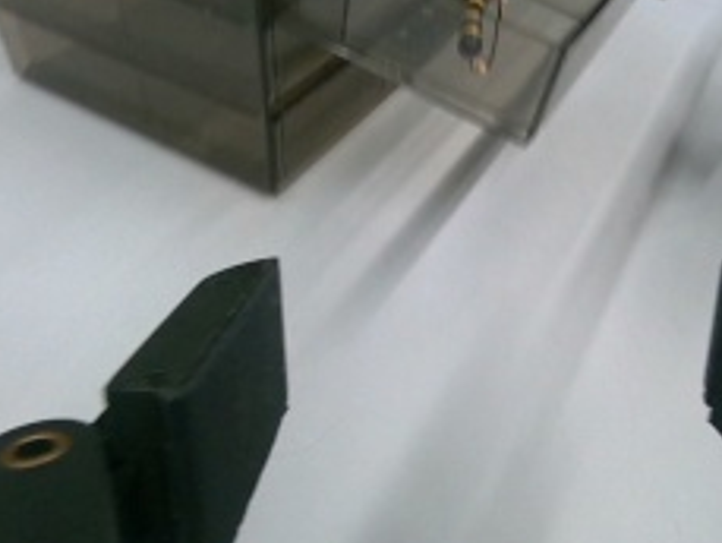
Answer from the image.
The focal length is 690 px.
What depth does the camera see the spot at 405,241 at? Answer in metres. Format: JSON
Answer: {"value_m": 0.249}
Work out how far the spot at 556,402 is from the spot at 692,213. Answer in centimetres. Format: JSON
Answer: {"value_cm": 11.4}
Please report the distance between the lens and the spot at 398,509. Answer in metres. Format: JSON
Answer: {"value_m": 0.184}
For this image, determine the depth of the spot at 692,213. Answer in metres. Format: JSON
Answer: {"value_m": 0.265}
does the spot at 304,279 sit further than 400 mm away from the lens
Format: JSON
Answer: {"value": false}
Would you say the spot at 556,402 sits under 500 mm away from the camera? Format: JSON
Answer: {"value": true}
